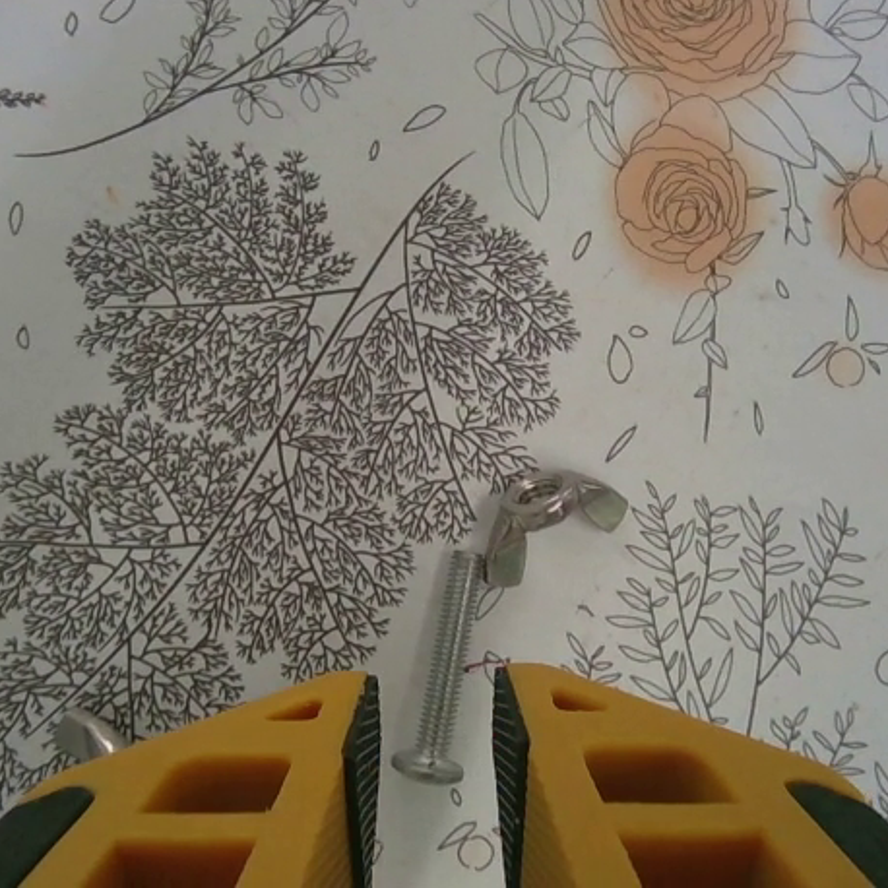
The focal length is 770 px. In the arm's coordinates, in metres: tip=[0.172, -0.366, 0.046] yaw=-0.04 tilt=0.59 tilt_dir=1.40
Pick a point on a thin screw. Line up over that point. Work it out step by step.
Thin screw: pixel (423, 762)
Spot straight below the gripper: (419, 657)
Gap right in the image ≈ 0.000 m
Gap up in the image ≈ -0.018 m
Image right, in the arm's axes = (cos(yaw), sin(yaw)) = (cos(-0.04), sin(-0.04)) = (0.999, -0.040)
Image up, in the arm's axes = (-sin(yaw), cos(yaw)) = (0.040, 0.999)
Move = gap right · image right + gap up · image up = 0.000 · (0.999, -0.040) + (-0.018) · (0.040, 0.999) = (-0.001, -0.018) m
New position = tip + move = (0.172, -0.366) + (-0.001, -0.018) = (0.171, -0.384) m
Length of the move = √((-0.001)² + (-0.018)²) = 0.018 m
Lined up to begin with (within 0.02 m)? 0.018 < 0.02, so yes
